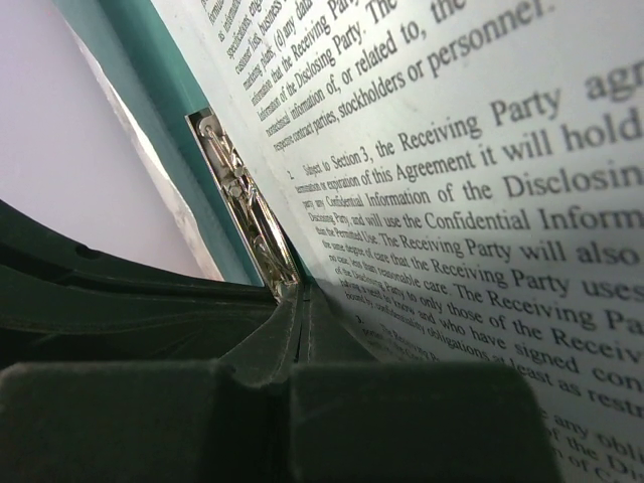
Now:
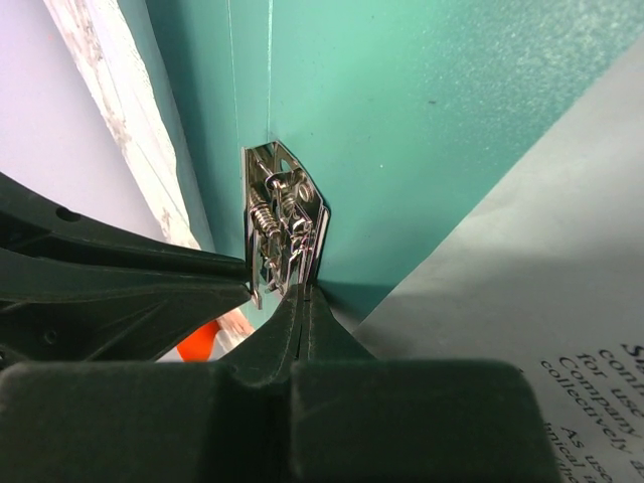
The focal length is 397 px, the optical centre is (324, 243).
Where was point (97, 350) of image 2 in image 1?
hidden
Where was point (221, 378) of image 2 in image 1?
on the gripper
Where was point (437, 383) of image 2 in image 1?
on the gripper
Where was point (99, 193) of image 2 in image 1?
[115, 175]
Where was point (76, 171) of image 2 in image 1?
[91, 152]
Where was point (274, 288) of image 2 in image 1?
hidden
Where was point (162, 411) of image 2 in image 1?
on the gripper
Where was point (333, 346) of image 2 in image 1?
on the gripper
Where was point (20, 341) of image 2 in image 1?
hidden
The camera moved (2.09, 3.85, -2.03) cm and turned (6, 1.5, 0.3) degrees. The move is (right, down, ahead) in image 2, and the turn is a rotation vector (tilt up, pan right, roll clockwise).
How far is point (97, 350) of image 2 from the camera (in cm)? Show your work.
Match in image 1: hidden, so can't triangulate
Depth by eye ≈ 16.6 cm
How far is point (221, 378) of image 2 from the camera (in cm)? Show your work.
Match in image 1: it moves with the camera, so can't triangulate
Depth by eye ≈ 3.6 cm
